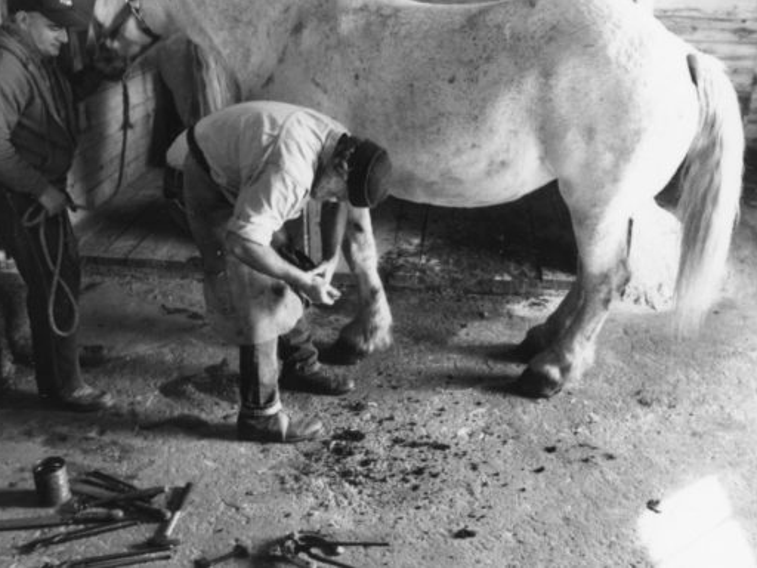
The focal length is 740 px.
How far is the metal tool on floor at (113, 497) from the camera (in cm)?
289.3
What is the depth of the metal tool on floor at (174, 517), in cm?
274.7
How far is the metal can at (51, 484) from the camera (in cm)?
281.4
